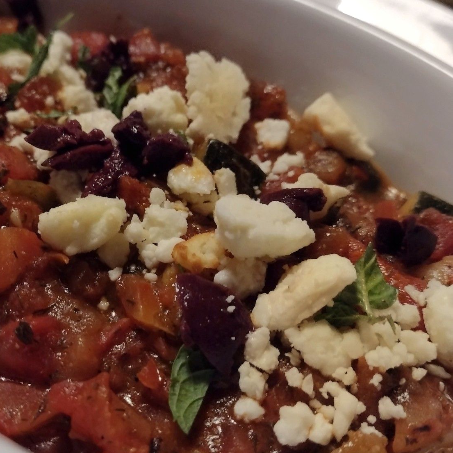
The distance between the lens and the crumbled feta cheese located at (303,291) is 22 cm.
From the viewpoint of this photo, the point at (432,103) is 27 cm away.
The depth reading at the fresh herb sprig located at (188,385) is 22 cm.
